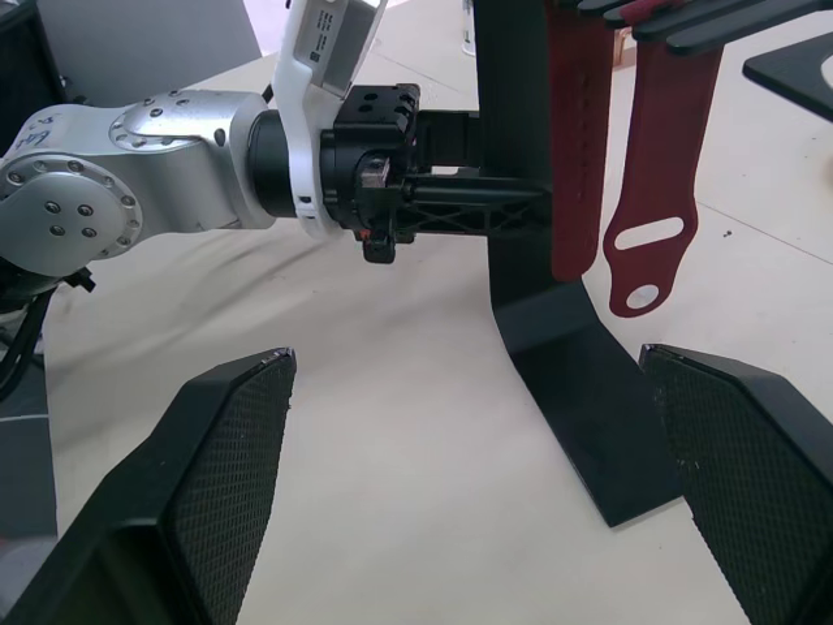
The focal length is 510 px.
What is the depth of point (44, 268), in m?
0.23
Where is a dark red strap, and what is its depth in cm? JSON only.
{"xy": [582, 78], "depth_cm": 14.2}
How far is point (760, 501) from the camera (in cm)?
6.7
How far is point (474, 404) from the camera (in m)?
0.24
